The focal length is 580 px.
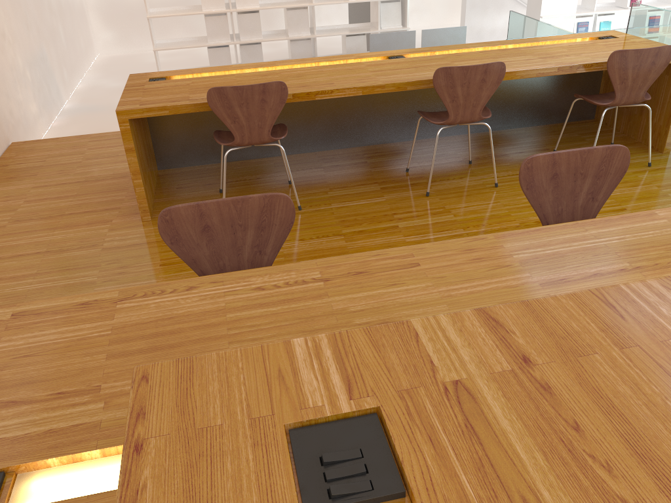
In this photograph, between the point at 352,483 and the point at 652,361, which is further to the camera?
the point at 652,361

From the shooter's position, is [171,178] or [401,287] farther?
[171,178]

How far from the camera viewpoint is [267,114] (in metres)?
2.86

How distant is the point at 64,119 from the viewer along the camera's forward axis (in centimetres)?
678

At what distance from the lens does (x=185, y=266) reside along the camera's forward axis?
268 cm

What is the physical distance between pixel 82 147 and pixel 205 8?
85.1 inches

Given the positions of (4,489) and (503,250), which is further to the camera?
(503,250)

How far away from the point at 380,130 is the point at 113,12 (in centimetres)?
767

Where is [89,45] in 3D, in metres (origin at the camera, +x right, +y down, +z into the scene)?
(-3.96, -3.32, 9.35)

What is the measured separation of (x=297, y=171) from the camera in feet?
11.8

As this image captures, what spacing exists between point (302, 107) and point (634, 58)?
191 centimetres

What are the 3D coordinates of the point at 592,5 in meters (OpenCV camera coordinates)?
(3.14, -3.01, 7.10)

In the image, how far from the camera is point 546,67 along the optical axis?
124 inches

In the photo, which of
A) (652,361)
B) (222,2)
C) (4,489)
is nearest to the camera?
(652,361)

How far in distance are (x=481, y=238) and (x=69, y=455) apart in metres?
1.10

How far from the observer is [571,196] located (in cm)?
193

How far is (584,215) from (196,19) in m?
9.46

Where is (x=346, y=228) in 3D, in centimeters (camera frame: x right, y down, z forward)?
(5, -11, 293)

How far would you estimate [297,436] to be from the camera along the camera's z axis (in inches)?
21.0

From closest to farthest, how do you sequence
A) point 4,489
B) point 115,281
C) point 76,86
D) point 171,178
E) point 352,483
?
point 352,483 → point 4,489 → point 115,281 → point 171,178 → point 76,86

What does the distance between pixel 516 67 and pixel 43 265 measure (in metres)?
2.64

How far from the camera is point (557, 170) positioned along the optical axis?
1.88 m

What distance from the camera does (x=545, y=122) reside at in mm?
4143
